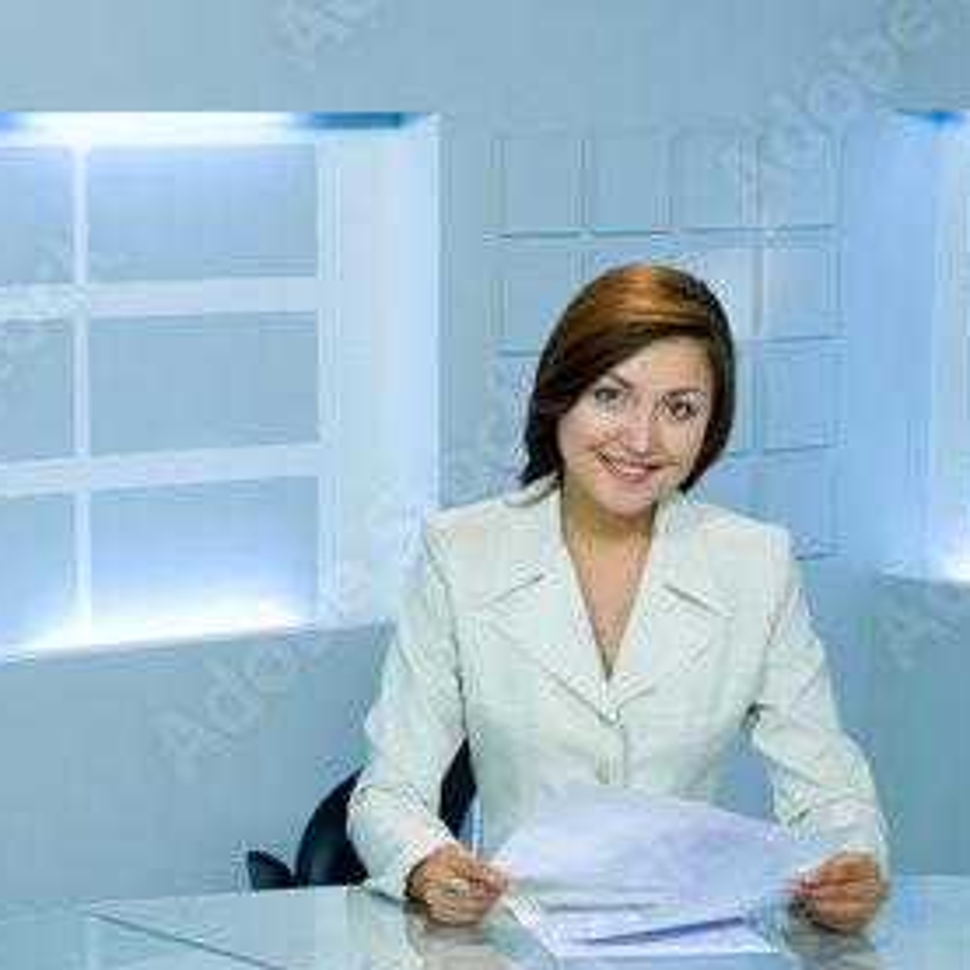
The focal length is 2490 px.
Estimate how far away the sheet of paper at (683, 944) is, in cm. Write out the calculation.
Edge pixels: (524, 929), (777, 950)
Actual span: about 25.3 cm
Span in the image = sqrt((777 - 524)^2 + (950 - 929)^2) = 254 px
Depth = focal length * actual span / span in the image = 2490 * 25.3 / 254 = 248.0 cm
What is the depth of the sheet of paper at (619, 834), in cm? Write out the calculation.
Edge pixels: (532, 814), (780, 836)
Actual span: about 24.7 cm
Span in the image = sqrt((780 - 532)^2 + (836 - 814)^2) = 249 px
Depth = focal length * actual span / span in the image = 2490 * 24.7 / 249 = 247.0 cm
